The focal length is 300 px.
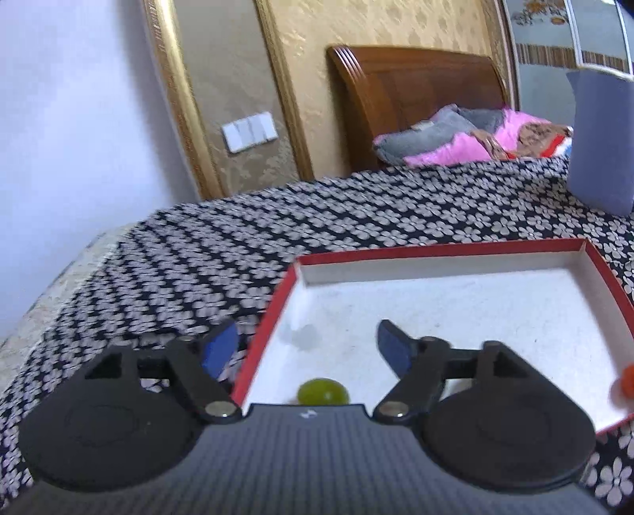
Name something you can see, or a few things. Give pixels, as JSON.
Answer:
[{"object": "green fruit", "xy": [324, 392]}]

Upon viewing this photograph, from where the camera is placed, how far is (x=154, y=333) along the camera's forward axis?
0.278 metres

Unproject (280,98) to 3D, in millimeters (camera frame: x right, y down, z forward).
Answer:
(-90, -515, 896)

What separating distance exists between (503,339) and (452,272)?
8.6 cm

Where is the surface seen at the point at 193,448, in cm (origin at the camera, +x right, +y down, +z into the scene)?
(-2.3, 4.0, 4.7)

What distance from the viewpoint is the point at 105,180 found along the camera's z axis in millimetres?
712

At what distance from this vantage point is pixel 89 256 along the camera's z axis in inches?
21.83

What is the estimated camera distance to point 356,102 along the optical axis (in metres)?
1.006

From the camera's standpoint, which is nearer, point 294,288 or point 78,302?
point 294,288

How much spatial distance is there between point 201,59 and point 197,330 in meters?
0.811

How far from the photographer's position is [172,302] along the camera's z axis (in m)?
0.340

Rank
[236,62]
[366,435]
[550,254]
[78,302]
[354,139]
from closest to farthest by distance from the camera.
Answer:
[366,435], [550,254], [78,302], [236,62], [354,139]

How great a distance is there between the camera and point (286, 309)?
10.25 inches

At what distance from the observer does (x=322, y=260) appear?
0.281 meters

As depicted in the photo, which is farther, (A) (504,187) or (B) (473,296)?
(A) (504,187)

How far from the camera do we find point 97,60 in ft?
1.868

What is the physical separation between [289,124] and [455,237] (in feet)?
2.575

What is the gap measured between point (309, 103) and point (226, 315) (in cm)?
94.9
